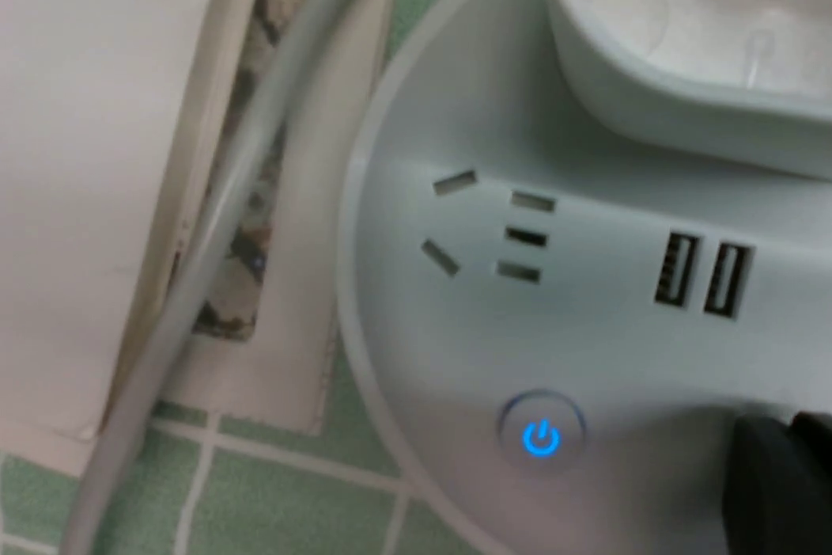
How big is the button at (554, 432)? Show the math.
Real size ≈ 1.5 cm
Edge pixels: (500, 432), (584, 432)
Size in the image = 584 - 500 = 84 px
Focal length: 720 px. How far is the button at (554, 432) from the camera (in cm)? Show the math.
Depth = focal length × real size / size in the image = 720 × 1.5 / 84 = 12.9 cm
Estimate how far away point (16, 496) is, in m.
0.17
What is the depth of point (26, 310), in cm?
12.7
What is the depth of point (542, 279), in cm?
12.6
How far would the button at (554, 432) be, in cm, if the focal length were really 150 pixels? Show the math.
Depth = focal length × real size / size in the image = 150 × 1.5 / 84 = 2.7 cm
